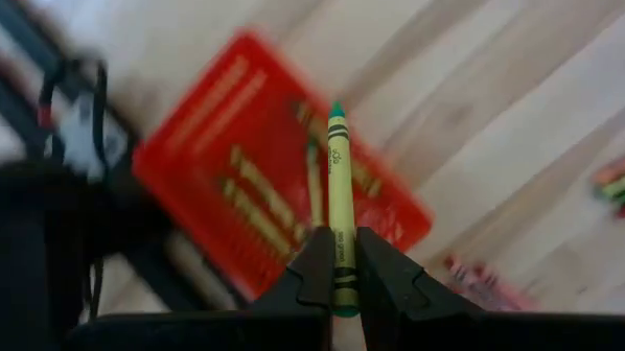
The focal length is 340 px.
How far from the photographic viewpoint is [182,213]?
21.3 centimetres

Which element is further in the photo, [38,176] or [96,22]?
[96,22]

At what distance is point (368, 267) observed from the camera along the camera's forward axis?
7.8 cm

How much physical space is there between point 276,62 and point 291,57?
56 millimetres

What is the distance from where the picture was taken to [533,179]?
0.725 feet

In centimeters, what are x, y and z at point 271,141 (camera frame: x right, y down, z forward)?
(-3.0, -2.5, 24.8)

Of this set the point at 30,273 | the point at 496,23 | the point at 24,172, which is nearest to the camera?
the point at 30,273

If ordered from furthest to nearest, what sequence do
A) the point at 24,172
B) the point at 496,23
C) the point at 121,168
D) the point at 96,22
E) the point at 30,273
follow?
the point at 96,22
the point at 121,168
the point at 496,23
the point at 24,172
the point at 30,273

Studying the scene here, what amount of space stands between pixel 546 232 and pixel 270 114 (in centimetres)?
20.5

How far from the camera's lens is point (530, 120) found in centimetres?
21.8

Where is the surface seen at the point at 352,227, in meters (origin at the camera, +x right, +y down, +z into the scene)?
(0.012, 0.016, 0.103)

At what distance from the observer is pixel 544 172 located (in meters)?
0.219

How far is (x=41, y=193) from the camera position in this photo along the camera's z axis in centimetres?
14.9

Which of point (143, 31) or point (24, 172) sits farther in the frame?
point (143, 31)

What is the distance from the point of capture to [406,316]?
0.057 m

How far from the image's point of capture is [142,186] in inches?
9.18

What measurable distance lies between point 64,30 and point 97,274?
0.203m

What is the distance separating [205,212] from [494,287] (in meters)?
0.208

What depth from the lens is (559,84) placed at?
0.696 feet

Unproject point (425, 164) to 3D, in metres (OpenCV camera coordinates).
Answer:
(0.078, -0.007, 0.233)

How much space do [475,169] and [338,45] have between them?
4.98 inches

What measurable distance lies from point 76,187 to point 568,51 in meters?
0.301

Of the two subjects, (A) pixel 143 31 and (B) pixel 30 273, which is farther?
(A) pixel 143 31
